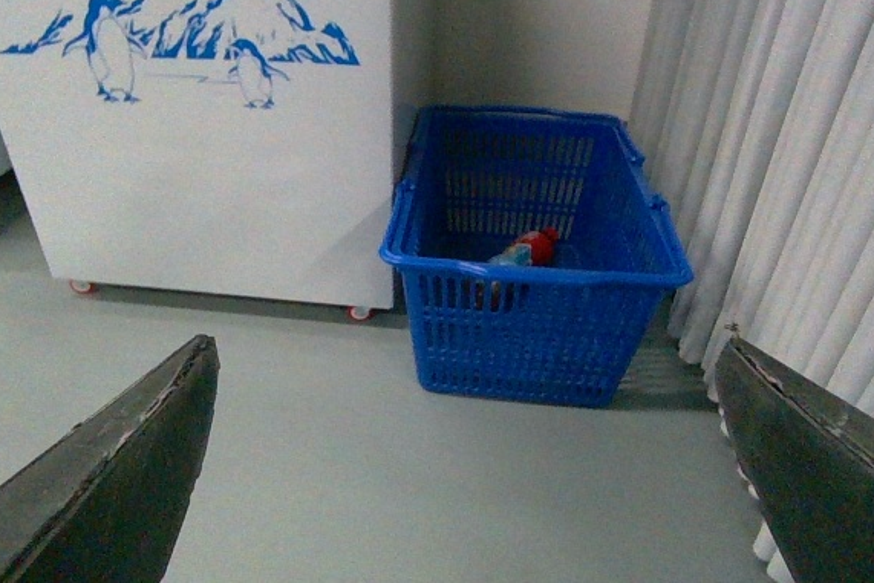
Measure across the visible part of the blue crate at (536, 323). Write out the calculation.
Physical size: about 33.8 cm
Opposite edges: (384, 241), (690, 270)
Apparent size = sqrt((690 - 384)^2 + (270 - 241)^2) = 307 px
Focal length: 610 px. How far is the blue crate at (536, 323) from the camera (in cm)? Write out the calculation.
Depth = focal length * physical size / apparent size = 610 * 33.8 / 307 = 67.2 cm
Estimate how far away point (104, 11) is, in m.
0.688
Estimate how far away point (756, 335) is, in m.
0.706
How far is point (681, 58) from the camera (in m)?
0.939
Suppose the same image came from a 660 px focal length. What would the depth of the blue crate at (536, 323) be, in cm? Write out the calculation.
Depth = focal length * physical size / apparent size = 660 * 33.8 / 307 = 72.7 cm
